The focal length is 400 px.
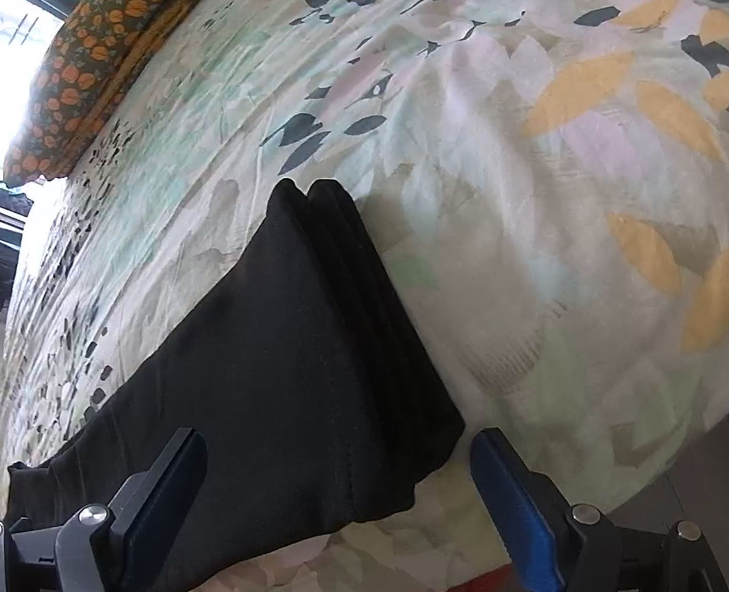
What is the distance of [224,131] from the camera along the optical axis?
30.7cm

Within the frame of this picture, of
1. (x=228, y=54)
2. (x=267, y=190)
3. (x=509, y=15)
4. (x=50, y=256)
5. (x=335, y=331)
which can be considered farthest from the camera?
(x=50, y=256)

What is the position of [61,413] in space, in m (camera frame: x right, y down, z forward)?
(-0.381, 0.142, 0.380)

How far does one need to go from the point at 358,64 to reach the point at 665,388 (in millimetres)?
230

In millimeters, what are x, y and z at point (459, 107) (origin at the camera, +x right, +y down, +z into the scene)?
(42, -82, 156)

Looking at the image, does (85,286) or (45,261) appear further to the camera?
(45,261)

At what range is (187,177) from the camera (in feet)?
1.062

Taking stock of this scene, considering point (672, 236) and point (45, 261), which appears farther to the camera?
point (45, 261)

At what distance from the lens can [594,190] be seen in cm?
10.8

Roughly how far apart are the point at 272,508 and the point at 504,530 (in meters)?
0.092

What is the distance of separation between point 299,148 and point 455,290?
141 millimetres

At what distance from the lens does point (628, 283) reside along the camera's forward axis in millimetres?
97

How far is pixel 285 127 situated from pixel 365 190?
0.103 metres

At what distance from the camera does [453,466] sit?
120mm

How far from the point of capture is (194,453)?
0.332ft

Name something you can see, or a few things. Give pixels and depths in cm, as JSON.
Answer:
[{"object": "cover", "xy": [556, 172], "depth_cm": 11.9}]

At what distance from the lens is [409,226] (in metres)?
0.151

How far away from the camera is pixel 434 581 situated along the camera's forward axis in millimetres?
122
